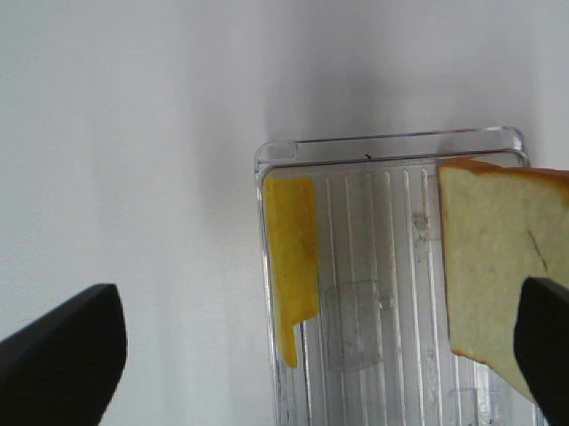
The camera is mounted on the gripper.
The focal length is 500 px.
Q: The bread slice located at (518, 223): how far in front of the fingers, along the direction the hand points?
A) 21 centimeters
B) 4 centimeters
C) 10 centimeters
D) 2 centimeters
A: C
Q: How far should you strafe to line up with the bread slice located at (518, 223)?
A) left by 9 centimeters
B) right by 9 centimeters
A: B
